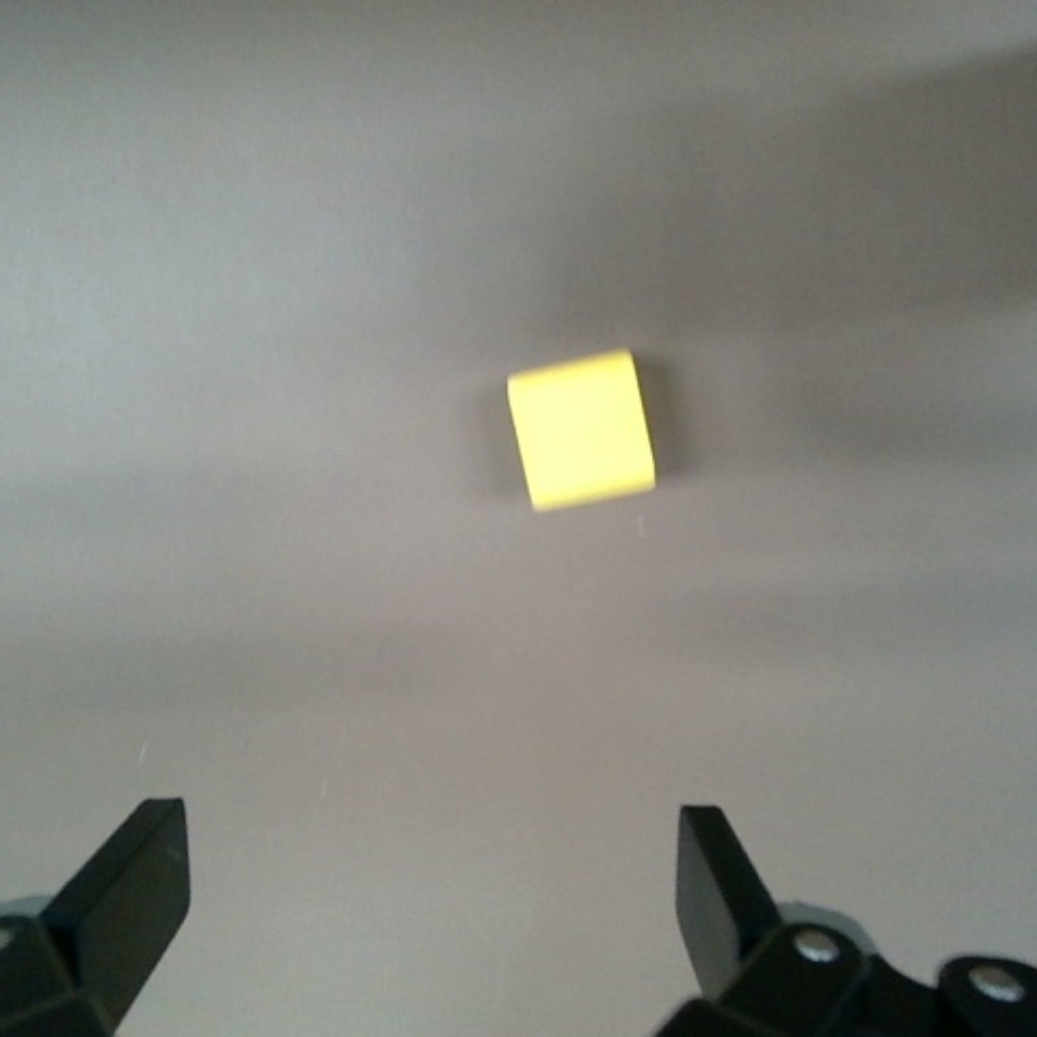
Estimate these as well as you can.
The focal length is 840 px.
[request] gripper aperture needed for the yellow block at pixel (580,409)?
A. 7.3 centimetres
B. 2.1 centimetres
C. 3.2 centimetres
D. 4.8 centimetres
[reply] D
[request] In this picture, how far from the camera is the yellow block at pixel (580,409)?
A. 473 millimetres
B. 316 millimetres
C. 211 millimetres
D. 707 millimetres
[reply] B
